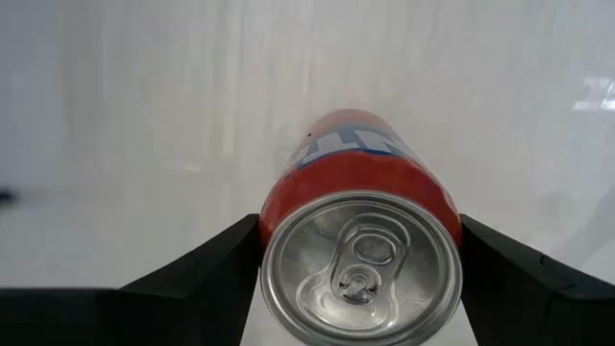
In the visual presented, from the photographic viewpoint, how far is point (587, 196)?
252 mm

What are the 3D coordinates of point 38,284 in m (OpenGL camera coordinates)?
(-0.246, -0.098, -0.279)

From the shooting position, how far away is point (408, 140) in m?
0.249

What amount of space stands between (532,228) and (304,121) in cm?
21.0

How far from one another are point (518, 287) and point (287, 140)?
20.3cm

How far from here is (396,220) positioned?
0.080 m

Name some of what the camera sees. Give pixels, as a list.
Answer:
- red can (360, 240)

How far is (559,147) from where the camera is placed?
24.6 centimetres

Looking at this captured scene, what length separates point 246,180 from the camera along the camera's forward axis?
0.258 meters

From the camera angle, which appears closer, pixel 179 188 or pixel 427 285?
pixel 427 285

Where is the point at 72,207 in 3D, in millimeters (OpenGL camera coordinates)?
(-206, -27, -266)

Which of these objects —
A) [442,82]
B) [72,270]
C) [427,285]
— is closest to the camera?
[427,285]

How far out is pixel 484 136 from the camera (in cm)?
24.7

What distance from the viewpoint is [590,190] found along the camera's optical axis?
25.1 cm

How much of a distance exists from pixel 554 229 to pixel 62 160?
1.370 ft

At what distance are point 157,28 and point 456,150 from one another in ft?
0.838

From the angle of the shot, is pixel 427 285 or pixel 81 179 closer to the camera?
pixel 427 285

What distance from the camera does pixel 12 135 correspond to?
0.844 ft
